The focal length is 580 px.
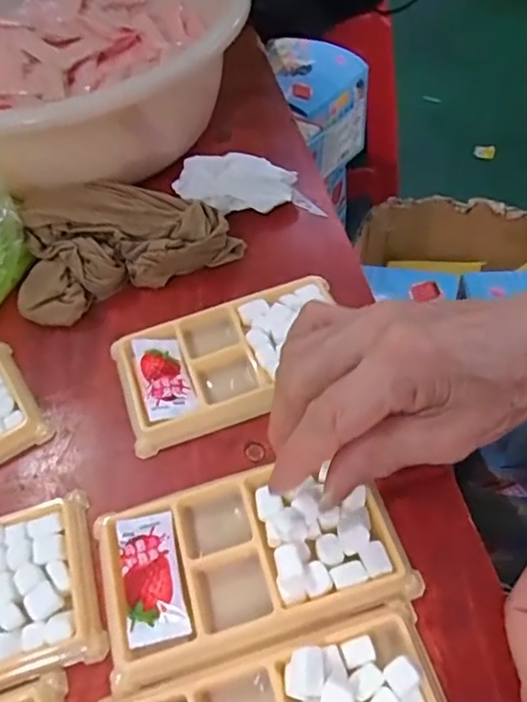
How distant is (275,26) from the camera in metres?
1.028

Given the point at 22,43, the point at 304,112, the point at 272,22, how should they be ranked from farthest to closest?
the point at 272,22
the point at 304,112
the point at 22,43

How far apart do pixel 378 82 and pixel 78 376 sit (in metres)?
1.066

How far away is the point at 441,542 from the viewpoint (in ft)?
0.884

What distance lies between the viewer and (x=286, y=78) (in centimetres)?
79.4

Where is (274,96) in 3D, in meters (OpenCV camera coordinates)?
(0.009, -0.225, 0.519)

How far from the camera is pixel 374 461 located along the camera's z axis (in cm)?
23.6

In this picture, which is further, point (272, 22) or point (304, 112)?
point (272, 22)

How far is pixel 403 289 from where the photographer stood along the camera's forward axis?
579 mm

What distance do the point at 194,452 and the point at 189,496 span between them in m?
0.030

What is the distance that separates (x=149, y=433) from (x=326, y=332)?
0.382 ft

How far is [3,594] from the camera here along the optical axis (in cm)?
26.4

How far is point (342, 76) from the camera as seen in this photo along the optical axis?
792 millimetres

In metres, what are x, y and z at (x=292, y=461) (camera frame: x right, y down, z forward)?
(0.012, 0.045, 0.238)

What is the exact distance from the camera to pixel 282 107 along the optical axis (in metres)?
0.499

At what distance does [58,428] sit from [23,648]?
0.378 feet

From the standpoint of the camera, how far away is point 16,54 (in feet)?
1.612

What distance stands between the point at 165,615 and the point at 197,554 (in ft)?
0.096

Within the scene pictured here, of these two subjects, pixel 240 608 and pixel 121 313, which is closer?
pixel 240 608

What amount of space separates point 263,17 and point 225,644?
1040 mm

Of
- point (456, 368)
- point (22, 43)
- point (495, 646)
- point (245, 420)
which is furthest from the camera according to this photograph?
point (22, 43)

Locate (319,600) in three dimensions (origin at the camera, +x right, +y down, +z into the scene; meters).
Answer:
(0.024, 0.108, 0.251)

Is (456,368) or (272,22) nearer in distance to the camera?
(456,368)
